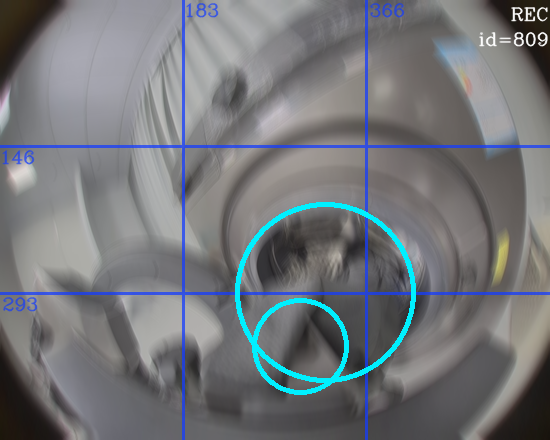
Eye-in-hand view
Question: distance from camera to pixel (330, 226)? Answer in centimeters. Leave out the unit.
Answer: 47.0

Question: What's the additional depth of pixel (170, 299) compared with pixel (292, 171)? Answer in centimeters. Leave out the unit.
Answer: 7.2

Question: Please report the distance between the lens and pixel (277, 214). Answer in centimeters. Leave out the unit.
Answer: 20.2

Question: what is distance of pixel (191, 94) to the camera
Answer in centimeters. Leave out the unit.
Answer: 85.9

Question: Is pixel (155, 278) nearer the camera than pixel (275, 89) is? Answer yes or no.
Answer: no

